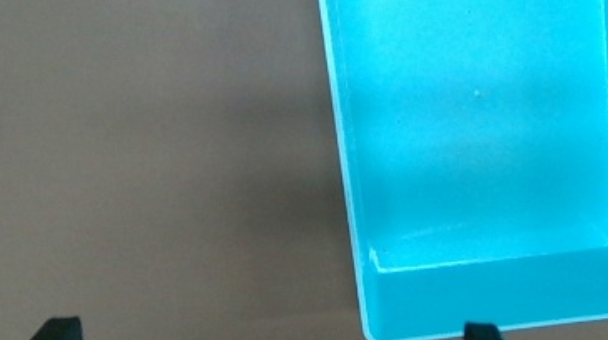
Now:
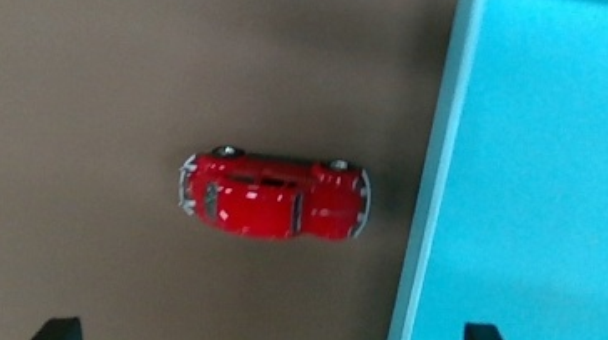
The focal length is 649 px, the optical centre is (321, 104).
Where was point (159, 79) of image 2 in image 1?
[145, 65]
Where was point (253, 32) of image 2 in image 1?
[199, 14]
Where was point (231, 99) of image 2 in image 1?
[197, 65]
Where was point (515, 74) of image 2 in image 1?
out of view
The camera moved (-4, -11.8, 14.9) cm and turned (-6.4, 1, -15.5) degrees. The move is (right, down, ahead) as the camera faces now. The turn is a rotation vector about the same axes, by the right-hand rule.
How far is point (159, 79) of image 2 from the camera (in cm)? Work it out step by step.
In image 1: (145, 65)
Lens distortion: small
Corrected for the turn = (145, 65) rotated by (6.4, -1, 15.5) degrees = (157, -57)
Shift in y = -57 - 79 = -136 px
Pixels from centre = -57 - 104 = -161 px
Depth = (focal length · move down - pixels from centre · move ahead) / shift = (649 · (-11.8) - (-161) · 14.9) / (-136) = (-7658.2 - (-2398.9)) / (-136) = -5259.3 / (-136) = 38.7 cm
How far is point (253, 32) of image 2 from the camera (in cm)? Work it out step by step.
In image 1: (199, 14)
Lens distortion: small
Corrected for the turn = (199, 14) rotated by (6.4, -1, 15.5) degrees = (223, -93)
Shift in y = -93 - 32 = -125 px
Pixels from centre = -93 - 104 = -197 px
Depth = (focal length · move down - pixels from centre · move ahead) / shift = (649 · (-11.8) - (-197) · 14.9) / (-125) = (-7658.2 - (-2935.3)) / (-125) = -4722.9 / (-125) = 37.8 cm
